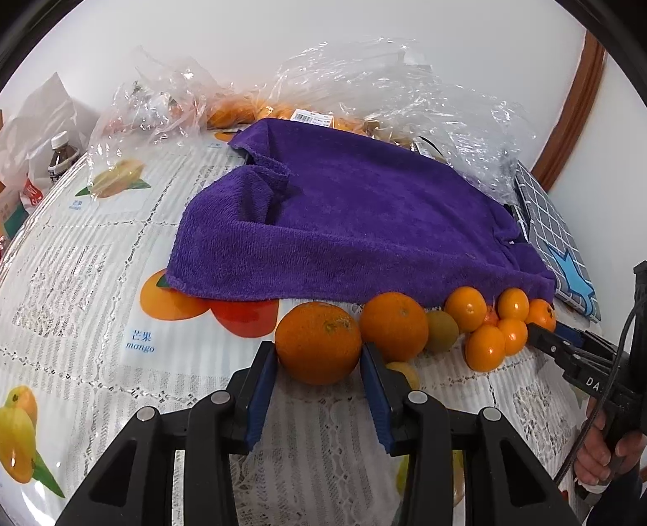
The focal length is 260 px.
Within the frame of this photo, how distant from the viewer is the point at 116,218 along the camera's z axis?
0.506 ft

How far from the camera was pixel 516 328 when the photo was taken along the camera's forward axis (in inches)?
5.94

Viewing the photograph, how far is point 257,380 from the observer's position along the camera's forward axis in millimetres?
82

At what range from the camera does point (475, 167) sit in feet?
1.107

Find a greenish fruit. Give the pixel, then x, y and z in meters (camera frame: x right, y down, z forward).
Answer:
(441, 329), at (0.071, 0.039, 0.138)

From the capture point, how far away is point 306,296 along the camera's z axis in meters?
0.152

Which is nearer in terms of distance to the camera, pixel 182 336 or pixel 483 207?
pixel 182 336

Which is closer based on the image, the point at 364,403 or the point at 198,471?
the point at 198,471

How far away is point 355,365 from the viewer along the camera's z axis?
0.109 m

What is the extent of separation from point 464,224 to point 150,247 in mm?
312

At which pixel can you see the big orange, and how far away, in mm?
(318, 340), 103 mm

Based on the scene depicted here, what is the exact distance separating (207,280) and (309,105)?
32.2 centimetres

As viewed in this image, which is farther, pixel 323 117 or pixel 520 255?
pixel 323 117

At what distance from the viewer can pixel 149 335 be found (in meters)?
0.108

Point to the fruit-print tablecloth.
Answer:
(93,285)

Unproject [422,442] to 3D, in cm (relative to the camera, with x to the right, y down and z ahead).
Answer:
(2.7, 4.7, 5.3)

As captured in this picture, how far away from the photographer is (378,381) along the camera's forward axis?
0.085 meters

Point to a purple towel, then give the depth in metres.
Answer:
(364, 219), 0.219 metres

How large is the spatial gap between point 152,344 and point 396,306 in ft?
0.424

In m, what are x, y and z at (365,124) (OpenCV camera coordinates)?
(0.067, -0.219, 0.358)

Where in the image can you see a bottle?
(61, 156)

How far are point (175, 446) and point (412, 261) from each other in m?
0.151
